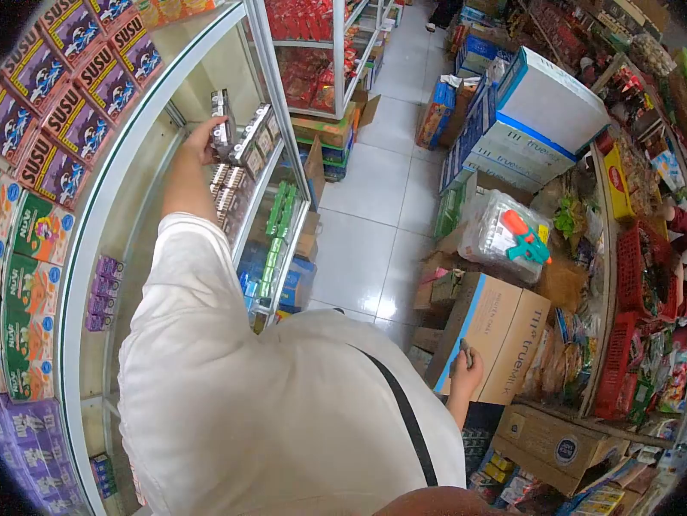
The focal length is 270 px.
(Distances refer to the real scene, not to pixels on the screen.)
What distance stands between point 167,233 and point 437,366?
813 mm

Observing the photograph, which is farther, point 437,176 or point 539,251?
point 437,176

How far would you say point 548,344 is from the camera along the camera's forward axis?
748mm

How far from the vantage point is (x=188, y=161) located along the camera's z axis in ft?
1.210

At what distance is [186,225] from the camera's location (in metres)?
0.263

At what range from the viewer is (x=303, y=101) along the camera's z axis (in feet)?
3.381

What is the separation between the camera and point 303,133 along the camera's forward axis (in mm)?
1098

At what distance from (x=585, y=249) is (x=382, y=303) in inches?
43.20

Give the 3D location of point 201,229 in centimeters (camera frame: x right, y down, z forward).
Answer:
(-16.4, -3.1, 27.4)

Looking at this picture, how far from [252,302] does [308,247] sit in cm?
39.8

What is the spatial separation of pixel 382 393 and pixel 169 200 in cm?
37.9

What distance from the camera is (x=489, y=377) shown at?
0.709m

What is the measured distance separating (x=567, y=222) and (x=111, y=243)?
5.042ft

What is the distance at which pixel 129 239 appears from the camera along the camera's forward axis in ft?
1.754

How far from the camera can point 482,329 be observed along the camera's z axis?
0.727 metres

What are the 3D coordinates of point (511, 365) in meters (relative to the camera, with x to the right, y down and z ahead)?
(0.564, 0.374, 0.709)

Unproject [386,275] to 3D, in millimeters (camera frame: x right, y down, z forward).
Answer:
(236, 97, 1437)

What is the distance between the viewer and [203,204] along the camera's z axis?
337mm

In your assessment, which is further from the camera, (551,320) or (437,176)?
(437,176)

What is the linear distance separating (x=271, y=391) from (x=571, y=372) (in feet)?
3.800
